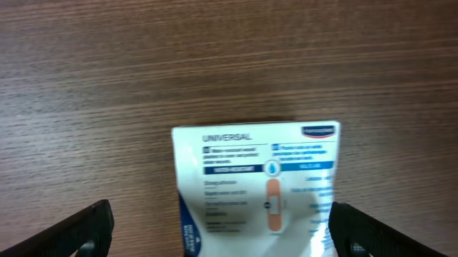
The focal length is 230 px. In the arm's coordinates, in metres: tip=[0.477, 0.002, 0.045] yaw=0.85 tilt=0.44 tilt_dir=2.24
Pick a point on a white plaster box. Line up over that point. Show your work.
White plaster box: at (257, 181)
Where the gripper would land: (224, 202)
Error right in the picture ≈ 0.016 m
Error up in the picture ≈ 0.010 m
Picture right, in the arm's axes = (cos(yaw), sin(yaw)) = (cos(0.85), sin(0.85)) = (0.660, 0.751)
Picture up, in the arm's axes = (-sin(yaw), cos(yaw)) = (-0.751, 0.660)
Move = error right × picture right + error up × picture up = 0.016 × (0.660, 0.751) + 0.010 × (-0.751, 0.660) = (0.003, 0.019) m
Goal = tip + move = (0.477, 0.002) + (0.003, 0.019) = (0.480, 0.021) m
Length of the move = √(0.003² + 0.019²) = 0.019 m
Lined up already (within 0.02 m)? 0.019 < 0.02, so yes
